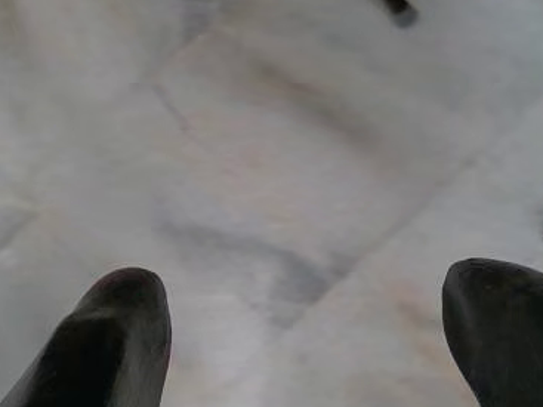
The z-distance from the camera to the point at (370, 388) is 66.1 cm.
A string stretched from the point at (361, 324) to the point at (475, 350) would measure 60.5 cm.
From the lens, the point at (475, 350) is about 9.0 cm away.
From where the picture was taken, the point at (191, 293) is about 65.1 cm away.
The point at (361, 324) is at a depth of 67.8 cm.
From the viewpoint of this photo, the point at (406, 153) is 77.2 cm away.
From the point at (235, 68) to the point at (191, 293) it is 27.6 cm.
